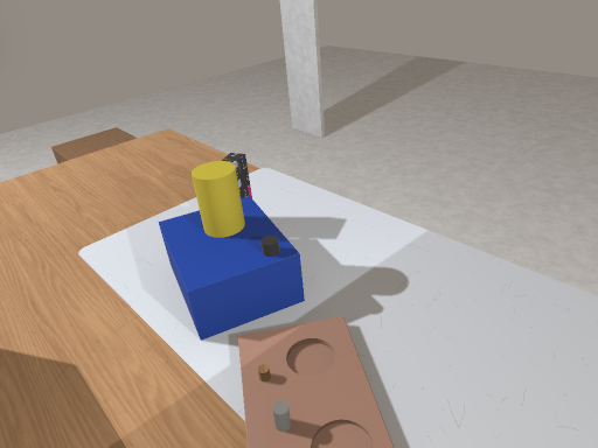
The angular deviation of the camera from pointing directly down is 59°.
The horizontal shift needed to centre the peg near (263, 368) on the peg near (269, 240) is 11.1 cm.
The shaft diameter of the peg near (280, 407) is 1.2 cm.
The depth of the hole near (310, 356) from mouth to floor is 0.6 cm.
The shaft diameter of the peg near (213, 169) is 4.4 cm.
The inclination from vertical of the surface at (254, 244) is 90°.
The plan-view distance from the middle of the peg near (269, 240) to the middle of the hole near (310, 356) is 9.7 cm.
